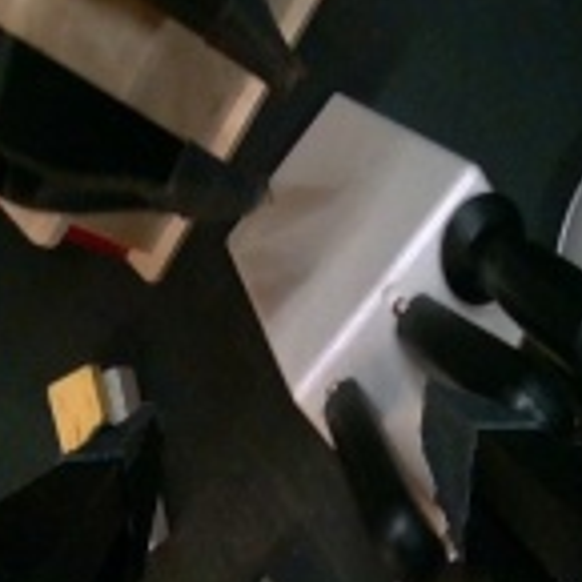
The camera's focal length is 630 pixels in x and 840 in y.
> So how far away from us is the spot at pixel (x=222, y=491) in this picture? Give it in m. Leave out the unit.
0.319
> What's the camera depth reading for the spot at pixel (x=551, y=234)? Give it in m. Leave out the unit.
0.301
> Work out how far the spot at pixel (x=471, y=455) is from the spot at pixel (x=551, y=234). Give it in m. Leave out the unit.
0.206
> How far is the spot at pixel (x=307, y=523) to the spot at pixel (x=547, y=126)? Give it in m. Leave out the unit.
0.183
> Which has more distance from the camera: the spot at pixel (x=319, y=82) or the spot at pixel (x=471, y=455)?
spot at pixel (x=319, y=82)
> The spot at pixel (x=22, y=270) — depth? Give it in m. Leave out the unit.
0.357
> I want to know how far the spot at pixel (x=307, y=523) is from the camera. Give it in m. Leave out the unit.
0.308
